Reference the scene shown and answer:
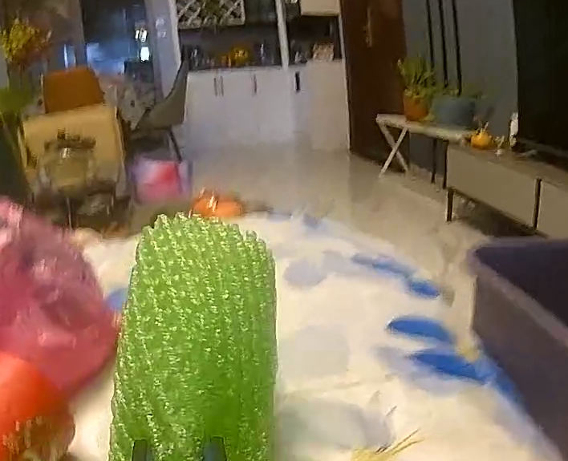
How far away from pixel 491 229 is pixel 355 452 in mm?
2364

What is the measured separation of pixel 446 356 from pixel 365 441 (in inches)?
3.47

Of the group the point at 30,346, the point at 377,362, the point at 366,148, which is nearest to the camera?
the point at 30,346

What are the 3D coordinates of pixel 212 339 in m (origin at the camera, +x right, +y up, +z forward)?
(-0.020, -0.030, 0.135)

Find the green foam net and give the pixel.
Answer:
(195, 357)

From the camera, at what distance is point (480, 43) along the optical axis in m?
2.535

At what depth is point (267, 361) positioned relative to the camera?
0.147 metres

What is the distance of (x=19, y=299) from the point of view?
0.200m

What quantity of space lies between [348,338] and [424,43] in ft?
10.817

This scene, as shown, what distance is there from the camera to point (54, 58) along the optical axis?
14.996 ft

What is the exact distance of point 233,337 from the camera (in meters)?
0.139

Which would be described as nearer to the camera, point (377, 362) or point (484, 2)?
point (377, 362)

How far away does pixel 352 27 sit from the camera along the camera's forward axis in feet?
13.832

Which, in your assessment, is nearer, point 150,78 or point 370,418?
point 370,418

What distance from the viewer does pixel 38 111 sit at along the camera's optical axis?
3137 millimetres

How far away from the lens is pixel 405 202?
2.793 metres

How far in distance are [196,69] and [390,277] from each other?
4.926m

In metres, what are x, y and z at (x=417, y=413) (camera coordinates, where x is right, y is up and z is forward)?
(0.057, -0.071, 0.189)
